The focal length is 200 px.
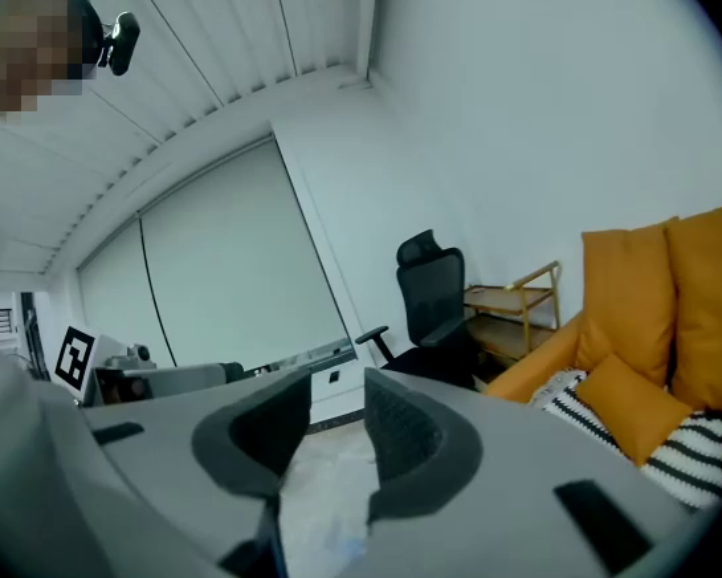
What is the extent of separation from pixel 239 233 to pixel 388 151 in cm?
137.5

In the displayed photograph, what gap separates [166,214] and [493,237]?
276.4 cm

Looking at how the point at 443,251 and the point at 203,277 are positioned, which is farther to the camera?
the point at 203,277

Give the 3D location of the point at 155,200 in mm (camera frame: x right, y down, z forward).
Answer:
(-2086, -880, 1310)

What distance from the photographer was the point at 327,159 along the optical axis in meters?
1.311

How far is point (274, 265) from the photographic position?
1.473m

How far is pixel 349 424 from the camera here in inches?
53.88

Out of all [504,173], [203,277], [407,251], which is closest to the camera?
[504,173]

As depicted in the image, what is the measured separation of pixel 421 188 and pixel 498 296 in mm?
904

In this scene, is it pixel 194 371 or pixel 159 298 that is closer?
pixel 194 371

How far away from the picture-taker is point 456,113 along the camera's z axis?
882mm

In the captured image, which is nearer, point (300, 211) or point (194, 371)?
point (194, 371)

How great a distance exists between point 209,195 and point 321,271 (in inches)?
49.59

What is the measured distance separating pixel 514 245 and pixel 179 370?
1364 millimetres

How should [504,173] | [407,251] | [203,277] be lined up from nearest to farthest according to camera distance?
[504,173], [407,251], [203,277]

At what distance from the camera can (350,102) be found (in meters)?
1.304

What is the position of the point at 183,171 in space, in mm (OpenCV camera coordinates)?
(-1663, -1102, 1274)

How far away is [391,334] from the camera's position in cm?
138.5

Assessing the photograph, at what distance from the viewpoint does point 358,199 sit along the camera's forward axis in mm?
1338

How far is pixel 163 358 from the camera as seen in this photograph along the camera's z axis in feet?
4.528

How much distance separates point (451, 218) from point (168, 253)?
2469 millimetres

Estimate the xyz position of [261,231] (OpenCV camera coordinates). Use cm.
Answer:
(-79.7, -46.2, 145.0)

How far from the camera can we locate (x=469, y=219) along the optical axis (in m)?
1.260
